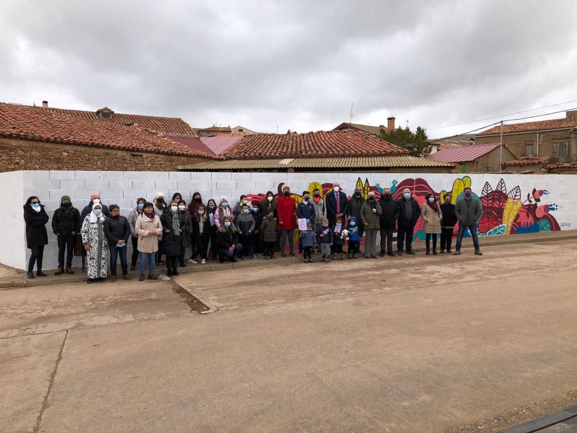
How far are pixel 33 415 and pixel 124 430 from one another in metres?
0.87

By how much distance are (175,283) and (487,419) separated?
636 cm

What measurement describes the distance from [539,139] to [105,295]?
1866 inches

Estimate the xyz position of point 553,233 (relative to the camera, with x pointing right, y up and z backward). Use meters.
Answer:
(10.18, -0.66, -16.00)

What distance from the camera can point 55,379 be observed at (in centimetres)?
402

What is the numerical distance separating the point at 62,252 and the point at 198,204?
3.09 m

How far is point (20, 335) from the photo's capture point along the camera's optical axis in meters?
5.28

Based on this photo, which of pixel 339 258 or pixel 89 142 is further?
pixel 89 142

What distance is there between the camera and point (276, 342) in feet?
16.0

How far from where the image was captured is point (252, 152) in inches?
961

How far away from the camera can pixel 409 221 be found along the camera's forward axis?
37.1ft

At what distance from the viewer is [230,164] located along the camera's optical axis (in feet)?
72.7

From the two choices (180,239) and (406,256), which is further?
(406,256)

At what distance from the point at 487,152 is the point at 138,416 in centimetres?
3548

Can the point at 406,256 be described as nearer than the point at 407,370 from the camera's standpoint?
No

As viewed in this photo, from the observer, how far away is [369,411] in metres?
3.37

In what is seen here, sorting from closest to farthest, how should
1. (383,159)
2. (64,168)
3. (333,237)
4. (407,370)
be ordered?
1. (407,370)
2. (333,237)
3. (64,168)
4. (383,159)

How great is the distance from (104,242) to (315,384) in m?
6.26

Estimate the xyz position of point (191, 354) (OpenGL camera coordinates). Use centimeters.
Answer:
(-105, -150, -453)

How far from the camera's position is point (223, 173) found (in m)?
10.8

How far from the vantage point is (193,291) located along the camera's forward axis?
7.52m

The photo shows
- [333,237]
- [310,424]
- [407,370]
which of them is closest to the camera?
[310,424]

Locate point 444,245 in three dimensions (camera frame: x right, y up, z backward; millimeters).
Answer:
(4362, -815, -11641)
